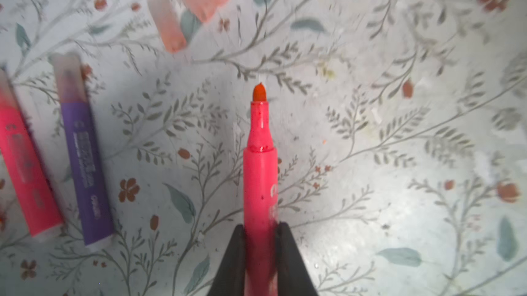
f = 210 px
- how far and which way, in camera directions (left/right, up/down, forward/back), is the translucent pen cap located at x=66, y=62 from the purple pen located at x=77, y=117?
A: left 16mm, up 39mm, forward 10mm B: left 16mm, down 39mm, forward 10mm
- A
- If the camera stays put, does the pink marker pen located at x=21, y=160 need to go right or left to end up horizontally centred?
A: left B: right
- B
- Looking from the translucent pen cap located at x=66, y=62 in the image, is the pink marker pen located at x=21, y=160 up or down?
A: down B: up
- A
